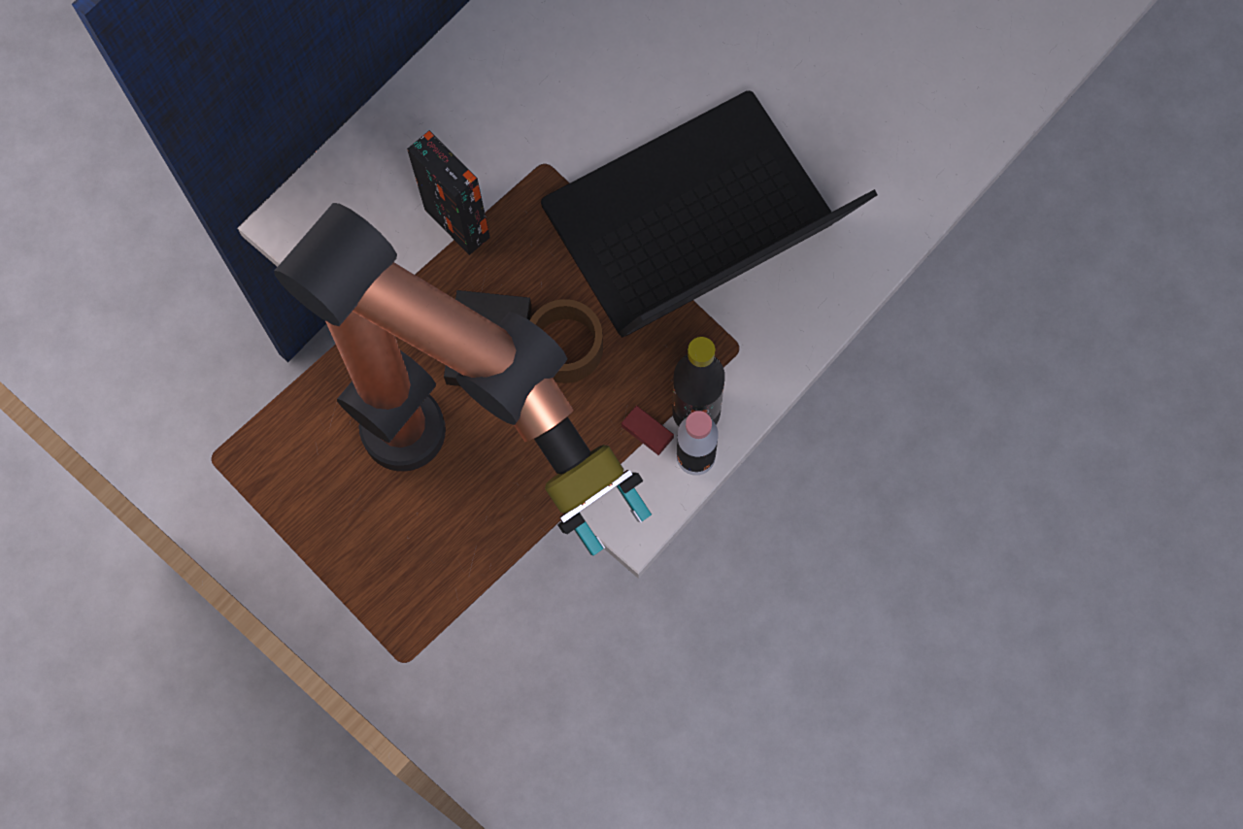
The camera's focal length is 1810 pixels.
(1) How far away does point 411,206 sit from the point where this was shot in centimetres? Round it. Tell me briefly.
Solution: 233 centimetres or so.
(2) Tell me how far into the scene point 747,469 sits, measured from the camera. Report lengths in centimetres. Round it. Tell me briefly.
Solution: It's roughly 290 centimetres from the lens.
(3) What's the depth to the block at 647,430 in centimetres? Round it. Tell me briefly.
Solution: Depth: 222 centimetres.
(4) Depth to the laptop at 688,213, please. Report lengths in centimetres. Round it. Tell me briefly.
Solution: It's about 231 centimetres away.
(5) Depth estimate for point 711,288, please. Report lengths in centimetres. Round it. Tell me briefly.
Solution: 225 centimetres, roughly.
(6) I need the actual distance from the bottle at 698,382 to the laptop at 688,213, not the on-screen one. Report lengths in centimetres. Round it. Tell me briefly.
Solution: 32 centimetres or so.
(7) Next, the distance between point 904,292 and the block at 647,430. Report lengths in centimetres. Round it. Tell me briefly.
Solution: I get 91 centimetres.
